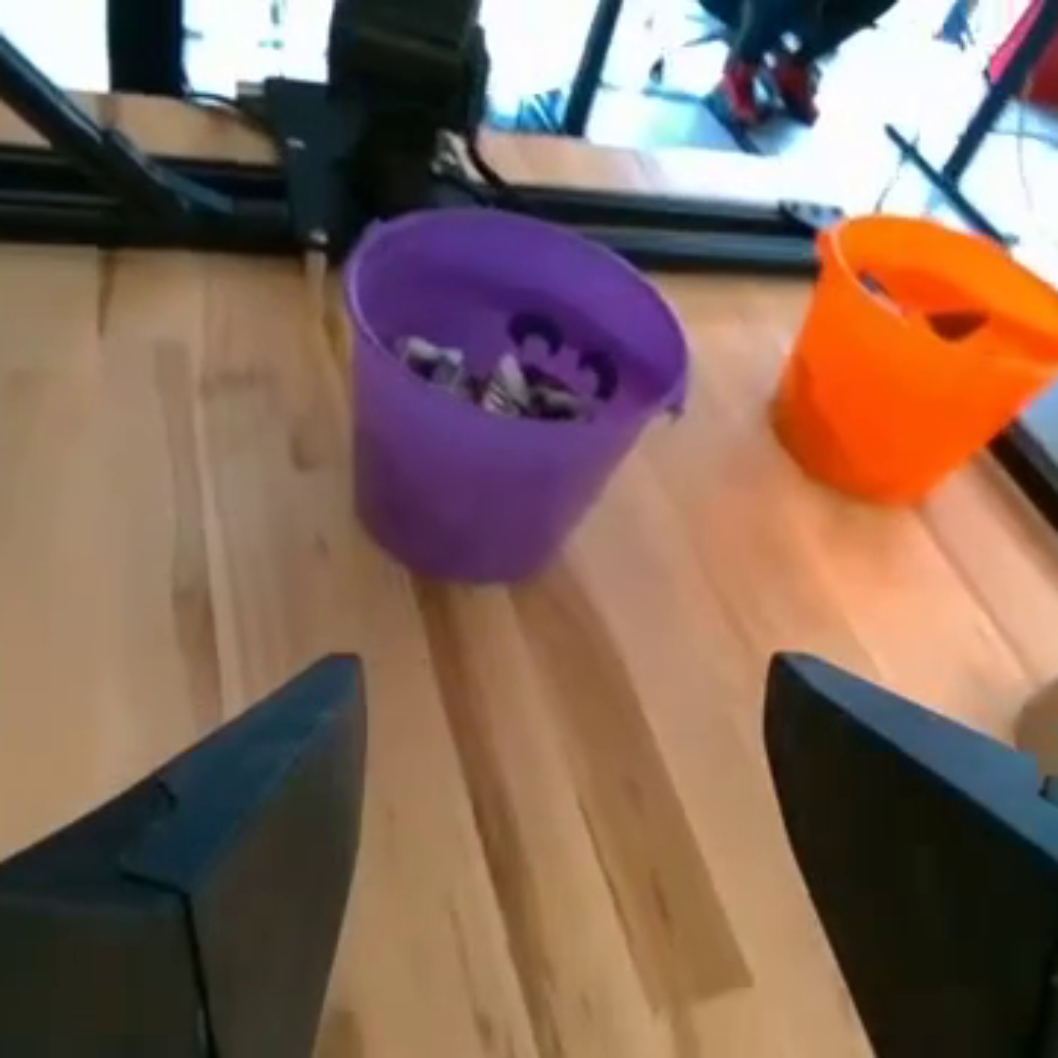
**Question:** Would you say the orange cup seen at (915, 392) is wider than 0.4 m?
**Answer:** No.

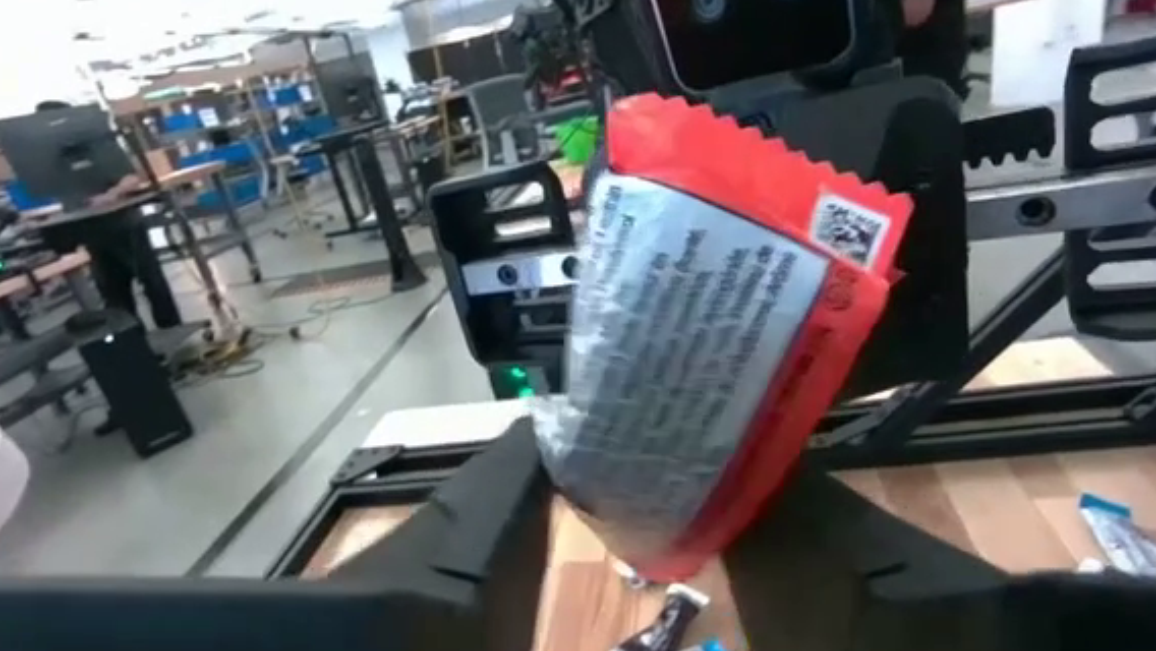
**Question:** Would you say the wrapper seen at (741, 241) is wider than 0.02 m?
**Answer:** Yes.

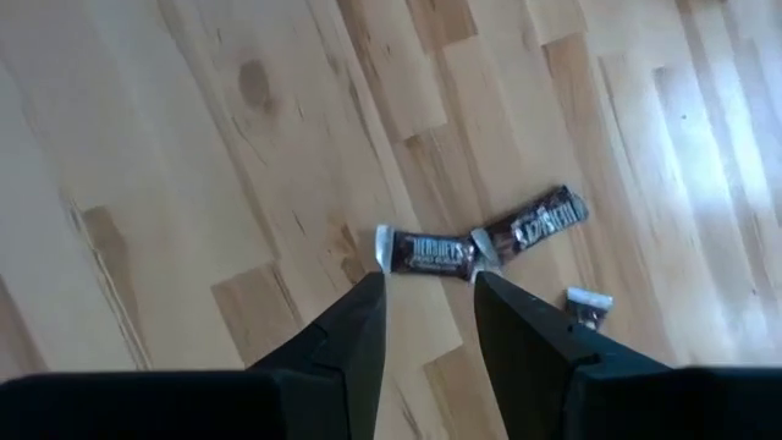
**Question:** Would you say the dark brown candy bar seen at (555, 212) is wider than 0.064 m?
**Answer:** No.

